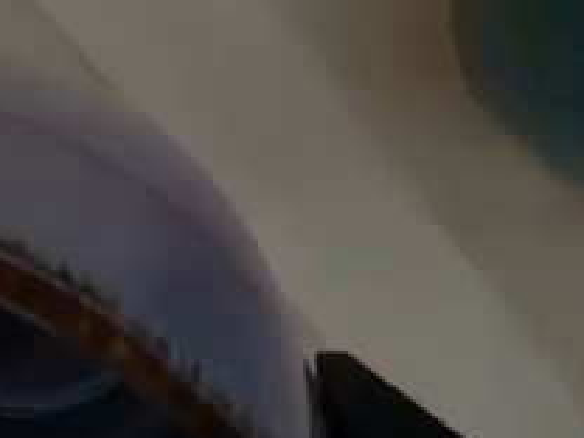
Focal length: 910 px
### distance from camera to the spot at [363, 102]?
From the viewpoint of this photo, the spot at [363, 102] is 24.5 centimeters away.

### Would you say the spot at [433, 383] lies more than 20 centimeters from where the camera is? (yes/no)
yes

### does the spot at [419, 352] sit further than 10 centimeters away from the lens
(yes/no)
yes

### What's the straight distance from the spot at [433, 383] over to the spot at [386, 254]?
Straight-line distance, the spot at [433, 383] to the spot at [386, 254]: 4.1 centimeters.

